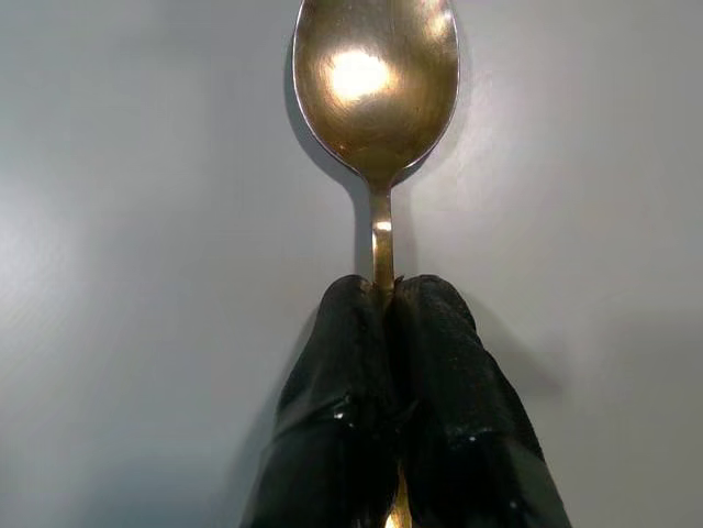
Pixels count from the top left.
the spoon bowl near <377, 87> z-depth ... 4 inches
depth reading for the spot at <412, 28> ... 4 inches
the spot at <321, 128> depth estimate ... 4 inches
distance from camera to the spot at <381, 17> ... 4 inches
the spot at <337, 52> camera depth ... 4 inches
lens-to-spot at <348, 25> distance ... 4 inches
